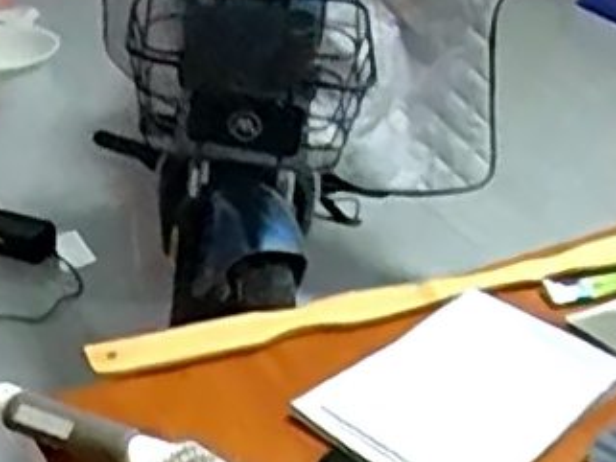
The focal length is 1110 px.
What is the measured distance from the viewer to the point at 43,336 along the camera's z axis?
200.7 cm

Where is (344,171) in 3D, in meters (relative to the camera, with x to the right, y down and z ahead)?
(0.064, -0.104, 1.960)

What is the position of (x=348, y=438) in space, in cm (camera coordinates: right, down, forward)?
(2.5, 12.7, 68.1)

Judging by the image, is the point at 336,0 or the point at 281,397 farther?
the point at 336,0

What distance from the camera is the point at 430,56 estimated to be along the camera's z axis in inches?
71.52

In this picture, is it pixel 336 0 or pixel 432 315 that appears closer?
pixel 432 315

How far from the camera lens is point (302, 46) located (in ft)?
4.941

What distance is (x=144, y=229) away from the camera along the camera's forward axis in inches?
91.10

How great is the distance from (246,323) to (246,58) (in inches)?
31.12

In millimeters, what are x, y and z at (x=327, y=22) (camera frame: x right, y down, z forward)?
(26, -284, 1521)

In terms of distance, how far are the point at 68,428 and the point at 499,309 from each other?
311 mm

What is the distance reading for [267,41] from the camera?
4.990 feet

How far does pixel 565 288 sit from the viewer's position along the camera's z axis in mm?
834

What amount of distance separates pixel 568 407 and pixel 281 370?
0.628 ft

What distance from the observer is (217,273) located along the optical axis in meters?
1.540

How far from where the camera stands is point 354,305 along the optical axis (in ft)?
2.628

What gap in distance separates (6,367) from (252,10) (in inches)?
33.03

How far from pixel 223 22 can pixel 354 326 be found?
86.7 centimetres

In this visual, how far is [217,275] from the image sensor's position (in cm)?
154.2

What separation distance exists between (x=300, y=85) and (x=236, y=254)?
0.826 feet
